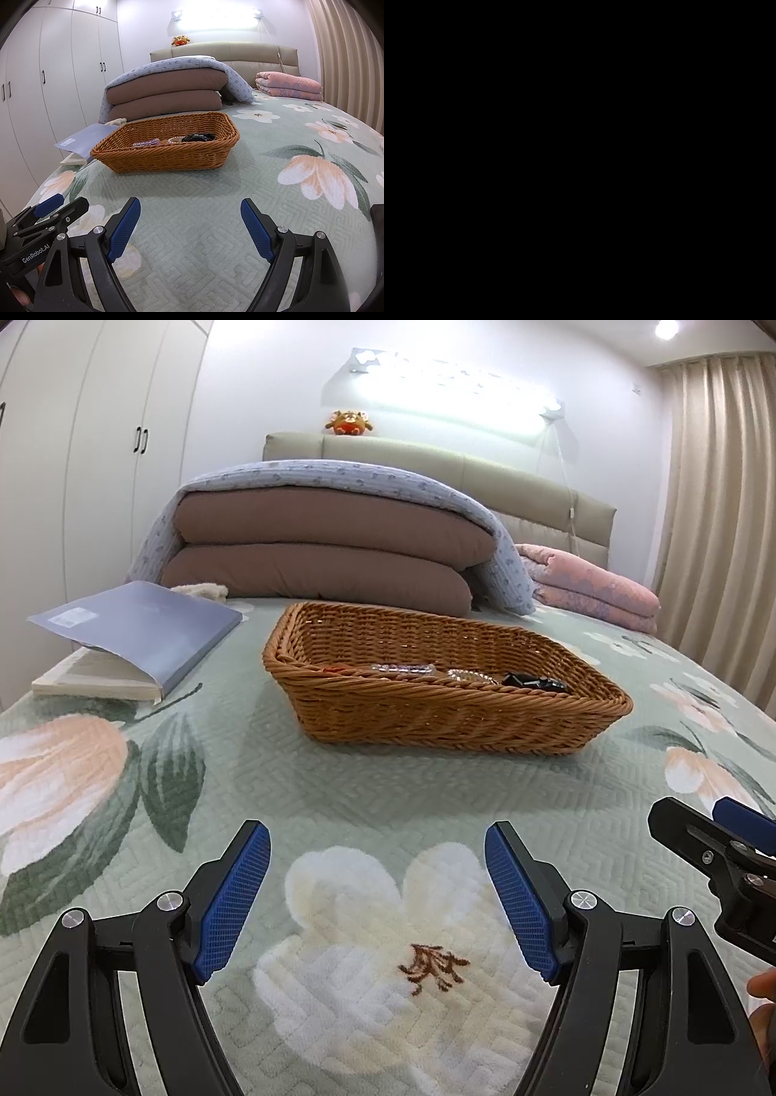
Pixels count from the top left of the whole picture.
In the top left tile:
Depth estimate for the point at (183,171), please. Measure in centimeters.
Approx. 27 cm.
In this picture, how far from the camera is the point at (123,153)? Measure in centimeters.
Approx. 23 cm.
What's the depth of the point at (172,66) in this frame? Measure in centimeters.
Approx. 60 cm.
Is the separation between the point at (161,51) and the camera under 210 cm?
Yep.
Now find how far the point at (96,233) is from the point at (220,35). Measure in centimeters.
Approx. 212 cm.
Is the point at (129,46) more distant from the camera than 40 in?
Yep.
